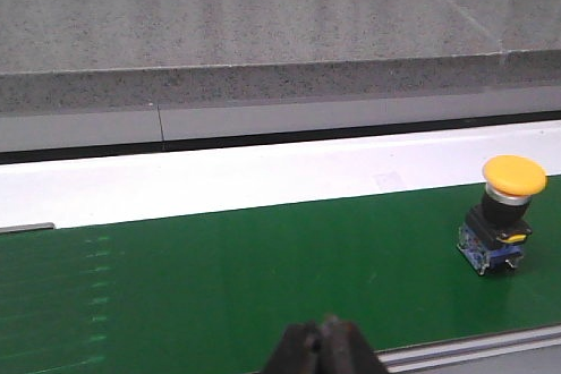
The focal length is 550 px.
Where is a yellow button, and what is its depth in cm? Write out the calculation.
Pixel: (512, 175)
Edges: (484, 175), (545, 175)
Size in the image = 545 - 484 = 61 px
Actual size ≈ 3.6 cm
Distance = focal length · actual size / size in the image = 550 · 3.6 / 61 = 32.5 cm
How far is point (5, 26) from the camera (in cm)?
58.7
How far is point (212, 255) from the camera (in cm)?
38.2
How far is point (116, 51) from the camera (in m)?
0.554
